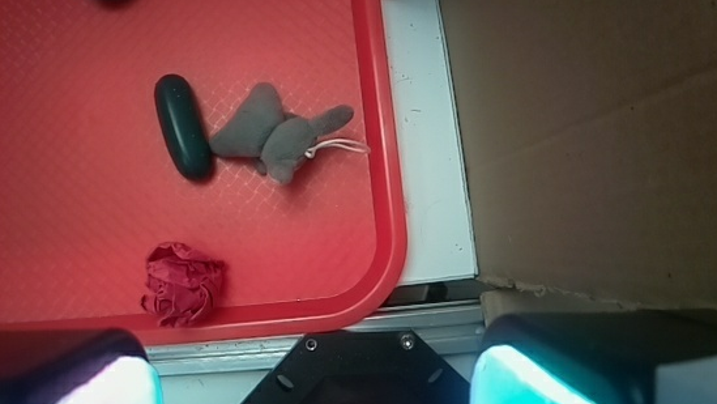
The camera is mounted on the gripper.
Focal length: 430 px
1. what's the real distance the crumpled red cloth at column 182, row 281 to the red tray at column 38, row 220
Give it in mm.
It's about 123 mm.
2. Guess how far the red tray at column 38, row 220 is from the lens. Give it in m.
It's 0.293 m away.
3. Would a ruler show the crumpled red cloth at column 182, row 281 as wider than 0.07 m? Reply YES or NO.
NO
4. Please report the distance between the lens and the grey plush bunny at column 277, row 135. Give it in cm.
Estimated at 26.0 cm.
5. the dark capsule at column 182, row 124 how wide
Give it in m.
Maybe 0.026 m.
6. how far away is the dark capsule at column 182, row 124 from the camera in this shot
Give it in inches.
I'd say 10.8 in.
